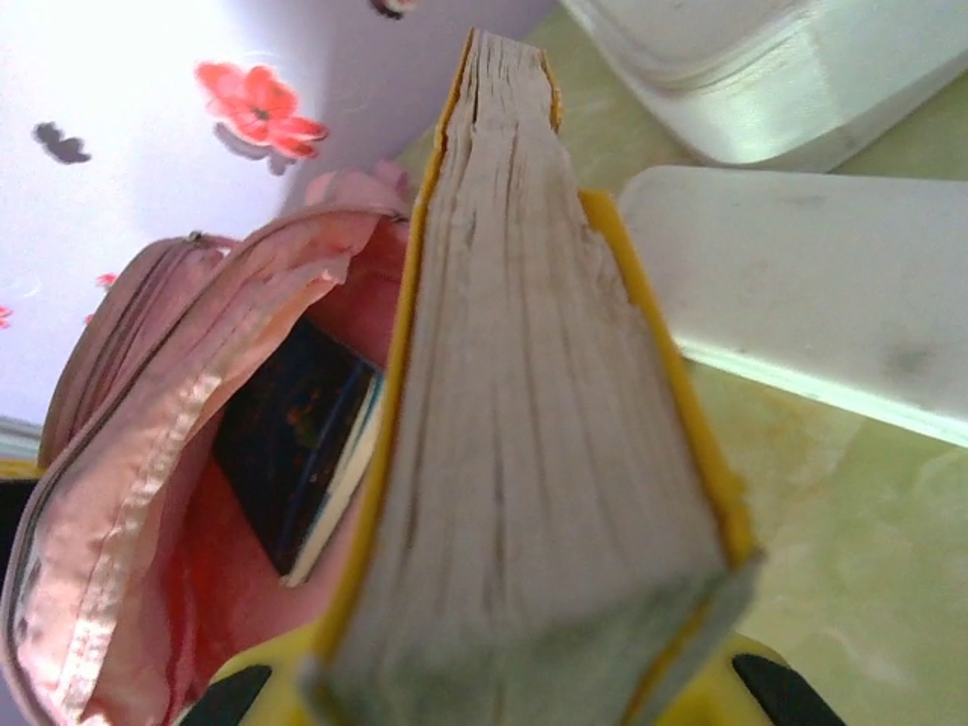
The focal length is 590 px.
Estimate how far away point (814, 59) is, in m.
0.226
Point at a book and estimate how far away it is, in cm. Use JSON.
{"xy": [297, 430], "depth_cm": 36.2}
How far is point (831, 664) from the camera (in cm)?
21.1
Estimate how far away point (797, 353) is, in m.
0.226
